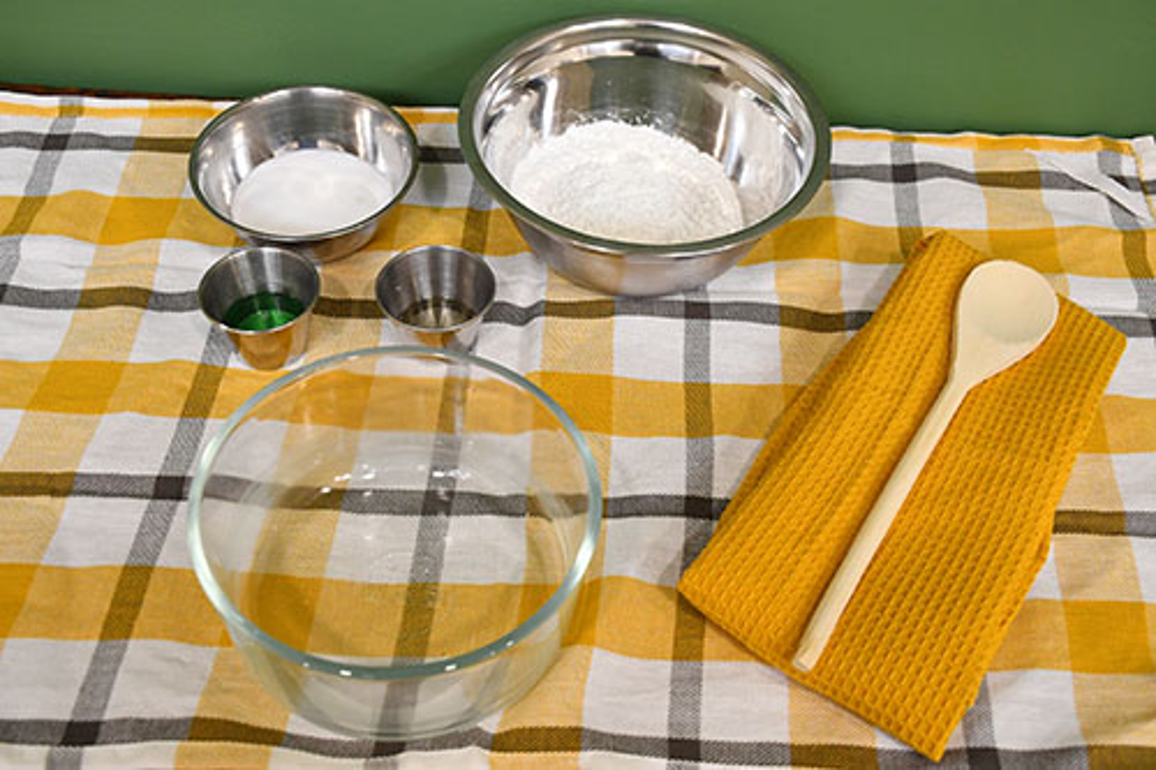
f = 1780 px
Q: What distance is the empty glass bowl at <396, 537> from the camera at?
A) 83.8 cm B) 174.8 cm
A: A
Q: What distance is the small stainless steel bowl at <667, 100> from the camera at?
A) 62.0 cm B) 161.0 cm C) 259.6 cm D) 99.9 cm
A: D
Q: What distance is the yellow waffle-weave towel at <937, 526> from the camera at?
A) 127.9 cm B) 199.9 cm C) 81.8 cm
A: C
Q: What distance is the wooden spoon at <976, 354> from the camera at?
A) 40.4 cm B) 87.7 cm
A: B
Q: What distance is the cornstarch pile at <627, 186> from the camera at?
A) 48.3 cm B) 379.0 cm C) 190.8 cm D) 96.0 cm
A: D
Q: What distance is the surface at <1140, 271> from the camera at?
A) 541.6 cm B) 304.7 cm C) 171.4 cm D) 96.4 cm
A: D
